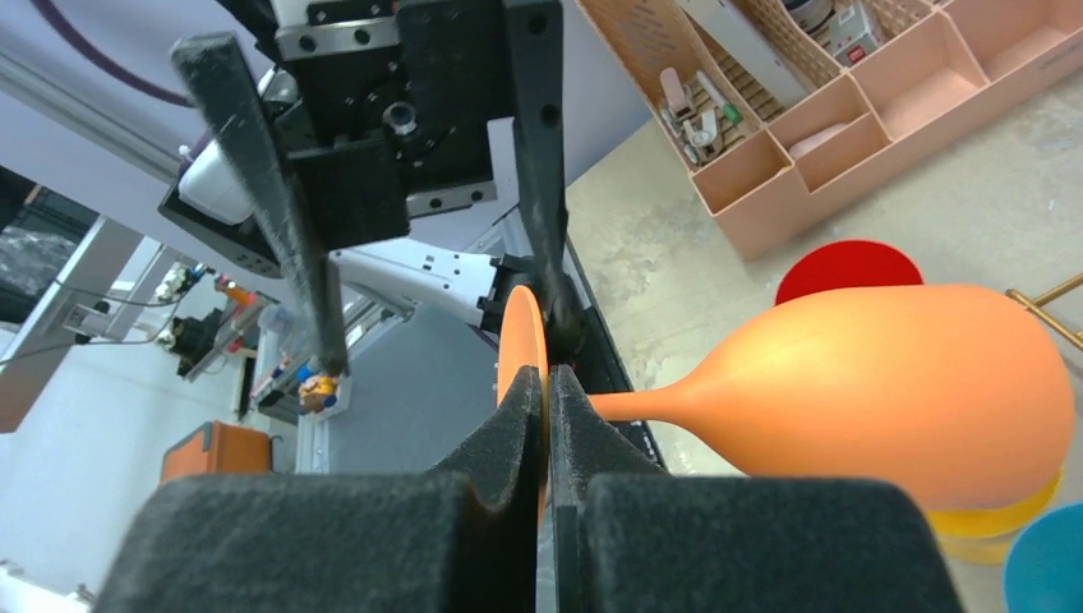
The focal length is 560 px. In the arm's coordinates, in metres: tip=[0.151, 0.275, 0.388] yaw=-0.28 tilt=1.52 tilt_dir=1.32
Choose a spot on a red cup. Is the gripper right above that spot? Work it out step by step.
Red cup: at (847, 262)
Spot straight below the gripper: (864, 576)
Error right in the image ≈ 0.069 m (measured in the arm's xy plane; from this camera angle, the point appears left of the landing spot)
Error up in the image ≈ 0.157 m
Image right, in the arm's axes = (cos(yaw), sin(yaw)) = (cos(-0.28), sin(-0.28)) = (0.961, -0.276)
Image up, in the arm's axes = (-sin(yaw), cos(yaw)) = (0.276, 0.961)
Move = error right · image right + error up · image up = 0.069 · (0.961, -0.276) + 0.157 · (0.276, 0.961) = (0.110, 0.132) m
Target = tip + move = (0.151, 0.275) + (0.110, 0.132) = (0.261, 0.407) m
Length of the move = √(0.110² + 0.132²) = 0.172 m
Lined up (within 0.02 m)? 0.172 ≥ 0.02, so no
